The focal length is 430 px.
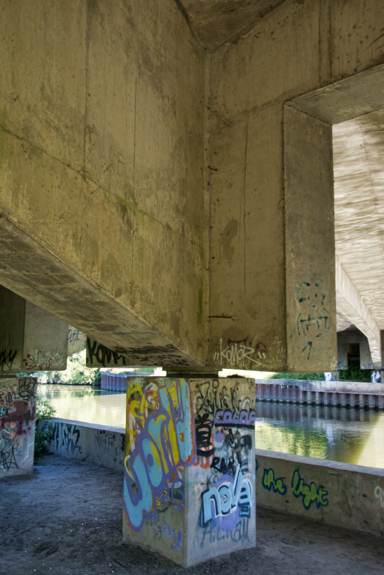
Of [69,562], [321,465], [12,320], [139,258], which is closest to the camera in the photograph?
[139,258]

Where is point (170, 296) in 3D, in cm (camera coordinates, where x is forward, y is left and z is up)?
(473, 24, -10)

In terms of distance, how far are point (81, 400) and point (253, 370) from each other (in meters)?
34.9

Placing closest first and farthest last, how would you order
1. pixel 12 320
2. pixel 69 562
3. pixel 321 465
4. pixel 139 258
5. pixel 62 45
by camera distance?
1. pixel 62 45
2. pixel 139 258
3. pixel 69 562
4. pixel 321 465
5. pixel 12 320

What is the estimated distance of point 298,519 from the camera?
22.0 feet

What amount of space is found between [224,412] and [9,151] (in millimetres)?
3970

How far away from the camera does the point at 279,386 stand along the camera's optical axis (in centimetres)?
3525

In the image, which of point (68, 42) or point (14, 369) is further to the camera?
point (14, 369)

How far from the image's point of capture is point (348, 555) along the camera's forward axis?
5391 mm

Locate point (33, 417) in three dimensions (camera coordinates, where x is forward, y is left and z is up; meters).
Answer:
(10.12, 3.76, -3.09)

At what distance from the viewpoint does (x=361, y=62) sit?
420cm

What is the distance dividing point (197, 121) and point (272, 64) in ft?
3.59

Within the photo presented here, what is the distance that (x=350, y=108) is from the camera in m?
4.83

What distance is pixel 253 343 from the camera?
4.86 m

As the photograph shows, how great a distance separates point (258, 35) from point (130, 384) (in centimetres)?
478

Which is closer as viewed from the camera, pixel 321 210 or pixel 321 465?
pixel 321 210

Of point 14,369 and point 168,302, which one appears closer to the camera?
point 168,302

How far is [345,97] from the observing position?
4621 mm

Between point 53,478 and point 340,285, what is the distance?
39.0ft

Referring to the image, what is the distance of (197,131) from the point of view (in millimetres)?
5453

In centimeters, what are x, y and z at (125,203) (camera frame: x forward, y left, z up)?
(421, 66, 83)

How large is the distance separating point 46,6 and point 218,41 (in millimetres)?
2738

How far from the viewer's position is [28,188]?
319 cm
